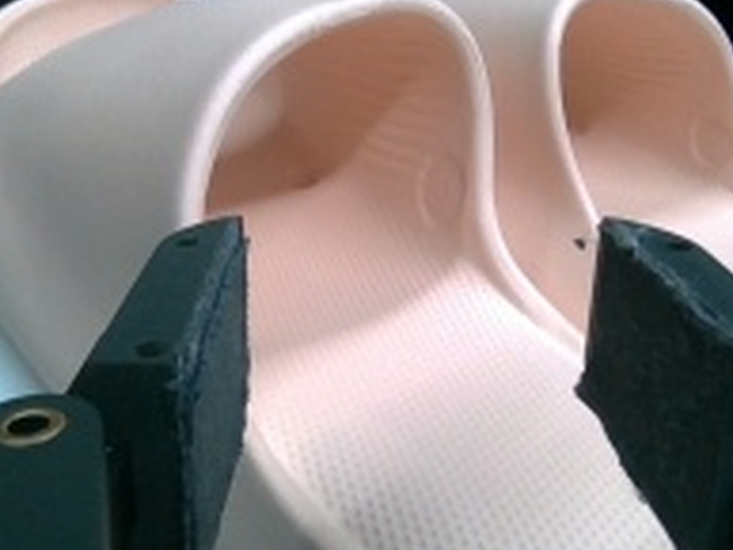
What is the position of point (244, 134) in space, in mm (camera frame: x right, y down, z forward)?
(-33, -39, 225)

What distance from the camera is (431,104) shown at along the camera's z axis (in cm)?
18.7

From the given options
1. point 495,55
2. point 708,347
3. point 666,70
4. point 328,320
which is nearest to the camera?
point 708,347

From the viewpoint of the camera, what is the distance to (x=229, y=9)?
0.509ft

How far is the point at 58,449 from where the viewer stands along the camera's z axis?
64 millimetres

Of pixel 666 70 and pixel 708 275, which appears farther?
pixel 666 70

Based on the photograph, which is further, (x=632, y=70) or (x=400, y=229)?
(x=632, y=70)

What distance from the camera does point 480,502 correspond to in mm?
132

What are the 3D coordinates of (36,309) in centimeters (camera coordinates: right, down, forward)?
(-6.4, 0.7, 16.0)

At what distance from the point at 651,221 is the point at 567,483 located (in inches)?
4.64

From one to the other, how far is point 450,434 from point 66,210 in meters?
0.082

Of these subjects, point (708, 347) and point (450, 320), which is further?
point (450, 320)

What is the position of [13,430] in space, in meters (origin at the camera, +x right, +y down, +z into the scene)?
(-0.029, 0.013, 0.067)

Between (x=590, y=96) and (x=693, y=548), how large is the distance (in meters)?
0.202

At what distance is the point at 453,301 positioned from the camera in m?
0.178

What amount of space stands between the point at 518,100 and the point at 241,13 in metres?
0.073

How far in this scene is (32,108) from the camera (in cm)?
16.7

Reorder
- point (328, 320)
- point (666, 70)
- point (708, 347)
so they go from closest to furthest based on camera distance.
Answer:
point (708, 347)
point (328, 320)
point (666, 70)

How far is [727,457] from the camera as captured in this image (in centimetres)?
7.4

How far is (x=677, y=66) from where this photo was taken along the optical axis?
23.9cm

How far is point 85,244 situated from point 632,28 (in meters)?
0.159

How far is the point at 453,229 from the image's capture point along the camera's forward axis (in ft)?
0.609
